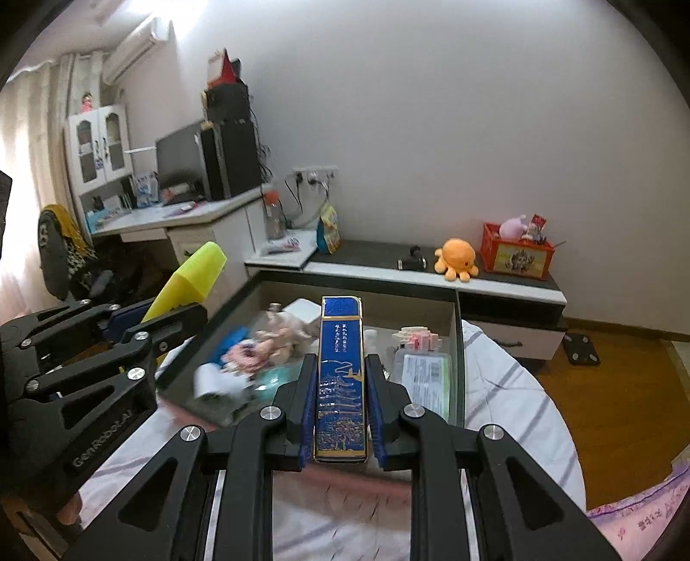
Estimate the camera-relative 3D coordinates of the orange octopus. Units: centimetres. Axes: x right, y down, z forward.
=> (46.1, -14.1, 96.0)
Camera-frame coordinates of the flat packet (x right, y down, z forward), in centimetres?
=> (7.8, 7.3, 22.5)
